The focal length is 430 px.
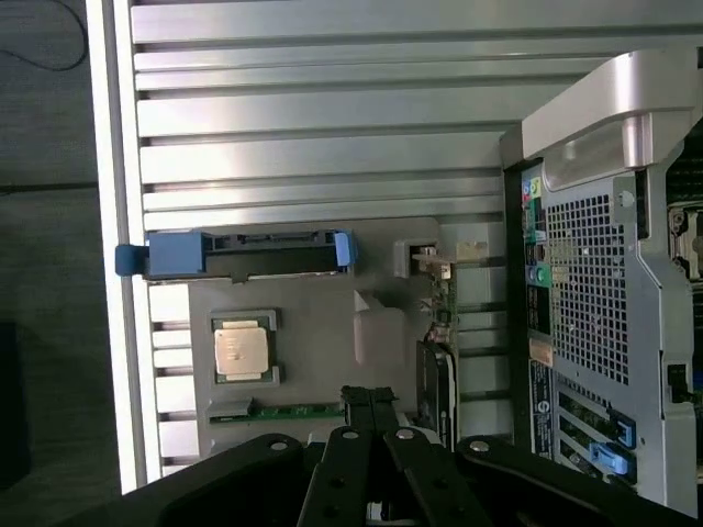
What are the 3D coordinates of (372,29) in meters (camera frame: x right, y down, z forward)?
(0.019, -0.208, 0.374)

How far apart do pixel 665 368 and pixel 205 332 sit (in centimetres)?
32.1

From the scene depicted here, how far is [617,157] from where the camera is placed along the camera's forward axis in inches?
9.37

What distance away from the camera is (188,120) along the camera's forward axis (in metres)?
0.371

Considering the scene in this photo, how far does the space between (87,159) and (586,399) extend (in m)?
1.339

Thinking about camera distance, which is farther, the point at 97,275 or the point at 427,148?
the point at 97,275

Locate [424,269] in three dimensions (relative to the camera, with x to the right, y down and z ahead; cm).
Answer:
(5.6, 0.1, 32.7)

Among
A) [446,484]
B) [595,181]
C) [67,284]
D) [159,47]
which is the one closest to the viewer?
[446,484]

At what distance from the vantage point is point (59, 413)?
1.213m

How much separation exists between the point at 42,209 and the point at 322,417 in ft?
4.035

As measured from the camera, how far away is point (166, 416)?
14.96 inches

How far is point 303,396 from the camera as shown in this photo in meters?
0.373

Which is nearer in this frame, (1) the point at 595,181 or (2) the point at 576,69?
(1) the point at 595,181

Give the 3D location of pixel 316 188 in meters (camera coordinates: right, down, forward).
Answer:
(-0.029, -0.070, 0.376)

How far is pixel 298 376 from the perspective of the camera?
1.219 feet

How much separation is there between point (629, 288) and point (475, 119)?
20.6 centimetres

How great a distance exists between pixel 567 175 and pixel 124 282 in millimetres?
366

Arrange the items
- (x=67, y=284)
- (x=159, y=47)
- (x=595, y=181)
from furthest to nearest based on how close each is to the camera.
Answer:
(x=67, y=284) > (x=159, y=47) > (x=595, y=181)

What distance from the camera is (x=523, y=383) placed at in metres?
0.373

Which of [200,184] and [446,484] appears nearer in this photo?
[446,484]

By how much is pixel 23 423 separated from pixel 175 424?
1.171m

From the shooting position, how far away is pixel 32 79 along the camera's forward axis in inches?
47.16

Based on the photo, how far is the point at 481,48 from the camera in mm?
378
